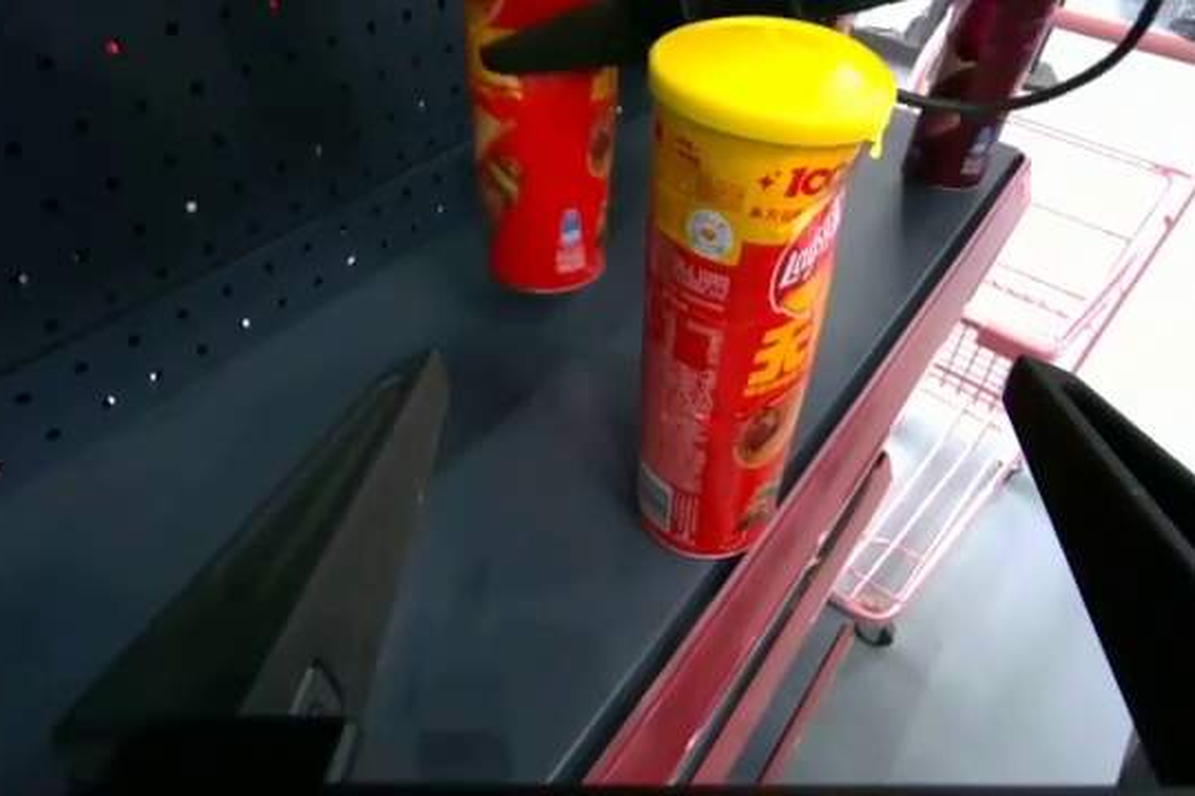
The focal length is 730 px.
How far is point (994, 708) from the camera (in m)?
1.26
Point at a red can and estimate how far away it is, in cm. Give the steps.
Pixel: (541, 113)
Edge pixels: (476, 147), (611, 147)
Span in the image = 611 - 476 = 135 px
Actual span ≈ 6.6 cm
Distance = focal length · actual span / span in the image = 730 · 6.6 / 135 = 35.7 cm
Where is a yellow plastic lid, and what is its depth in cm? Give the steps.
Pixel: (769, 78)
Edge pixels: (649, 81), (895, 81)
Span in the image = 895 - 649 = 246 px
Actual span ≈ 7.4 cm
Distance = focal length · actual span / span in the image = 730 · 7.4 / 246 = 22.0 cm
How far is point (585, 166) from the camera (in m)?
0.36
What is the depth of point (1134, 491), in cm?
9.8
